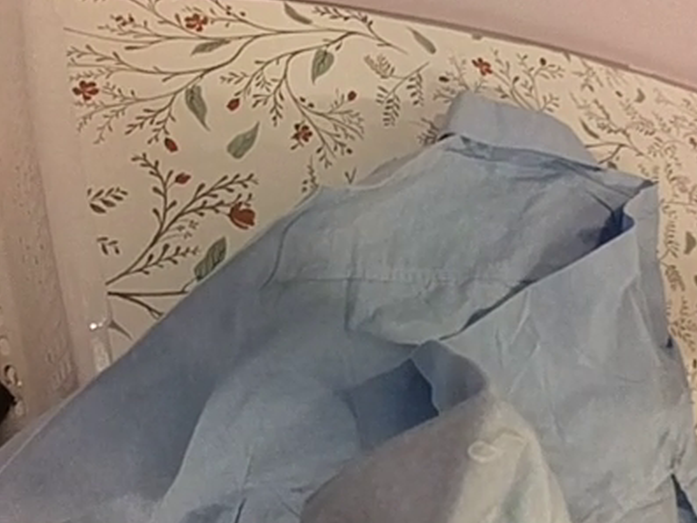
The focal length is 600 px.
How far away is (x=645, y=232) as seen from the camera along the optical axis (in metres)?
0.463

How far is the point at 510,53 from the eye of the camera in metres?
0.499

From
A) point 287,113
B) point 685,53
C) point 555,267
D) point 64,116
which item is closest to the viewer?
point 64,116

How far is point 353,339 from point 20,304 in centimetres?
18.3

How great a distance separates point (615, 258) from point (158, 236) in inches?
12.87

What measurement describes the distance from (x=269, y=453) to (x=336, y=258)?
0.378 ft

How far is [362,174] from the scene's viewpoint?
396mm

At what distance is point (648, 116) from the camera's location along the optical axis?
1.853 ft

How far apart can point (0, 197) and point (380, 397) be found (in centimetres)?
24.0

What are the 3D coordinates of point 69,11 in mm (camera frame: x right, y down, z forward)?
(-187, -166, 347)

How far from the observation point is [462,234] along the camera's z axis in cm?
39.2

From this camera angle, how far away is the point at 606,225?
1.489ft

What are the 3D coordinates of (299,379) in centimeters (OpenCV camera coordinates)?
(-2.7, 6.3, 31.5)

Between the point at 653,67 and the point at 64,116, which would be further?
the point at 653,67

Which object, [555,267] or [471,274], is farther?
[555,267]

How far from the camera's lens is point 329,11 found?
43.1 centimetres

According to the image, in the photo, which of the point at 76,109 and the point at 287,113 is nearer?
the point at 76,109

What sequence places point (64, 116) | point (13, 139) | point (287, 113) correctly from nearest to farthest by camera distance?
point (64, 116) → point (13, 139) → point (287, 113)

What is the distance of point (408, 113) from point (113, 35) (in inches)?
8.49

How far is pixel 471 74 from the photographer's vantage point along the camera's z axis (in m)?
0.471

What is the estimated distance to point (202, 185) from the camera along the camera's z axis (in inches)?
13.76

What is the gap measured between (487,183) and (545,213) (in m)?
0.054

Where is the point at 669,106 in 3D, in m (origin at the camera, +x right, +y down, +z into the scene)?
(0.359, -0.179, 0.593)
